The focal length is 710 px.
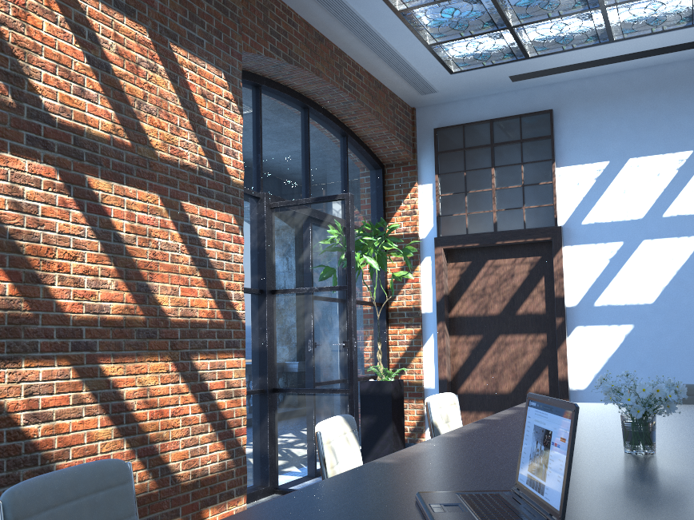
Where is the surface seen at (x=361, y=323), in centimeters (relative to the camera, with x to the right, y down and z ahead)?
(16, 71, 782)

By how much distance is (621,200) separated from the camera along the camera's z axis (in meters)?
7.39

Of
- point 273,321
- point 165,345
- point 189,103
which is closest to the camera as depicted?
point 165,345

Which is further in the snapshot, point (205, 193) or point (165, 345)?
point (205, 193)

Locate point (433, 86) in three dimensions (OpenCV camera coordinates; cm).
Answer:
(94, -187, 779)

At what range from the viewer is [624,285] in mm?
7290

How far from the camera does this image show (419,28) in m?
6.40

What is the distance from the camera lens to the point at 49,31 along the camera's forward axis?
11.6ft

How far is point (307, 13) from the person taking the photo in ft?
19.8

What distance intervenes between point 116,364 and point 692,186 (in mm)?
5874

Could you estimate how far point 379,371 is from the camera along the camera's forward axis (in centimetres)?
663

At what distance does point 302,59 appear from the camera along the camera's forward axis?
6039mm

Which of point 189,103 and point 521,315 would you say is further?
point 521,315

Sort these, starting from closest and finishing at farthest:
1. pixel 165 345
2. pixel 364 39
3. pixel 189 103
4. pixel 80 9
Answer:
1. pixel 80 9
2. pixel 165 345
3. pixel 189 103
4. pixel 364 39

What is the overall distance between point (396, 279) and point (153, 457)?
3989 millimetres

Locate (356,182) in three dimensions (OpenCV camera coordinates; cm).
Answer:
(11, -86, 797)

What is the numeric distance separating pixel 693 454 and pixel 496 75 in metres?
5.63

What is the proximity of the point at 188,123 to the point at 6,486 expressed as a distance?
2.41 m

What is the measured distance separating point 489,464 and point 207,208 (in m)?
2.81

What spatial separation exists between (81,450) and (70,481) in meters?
1.88

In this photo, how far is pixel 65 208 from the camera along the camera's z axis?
3540mm

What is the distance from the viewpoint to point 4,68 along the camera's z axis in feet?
10.8

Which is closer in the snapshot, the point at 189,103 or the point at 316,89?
the point at 189,103
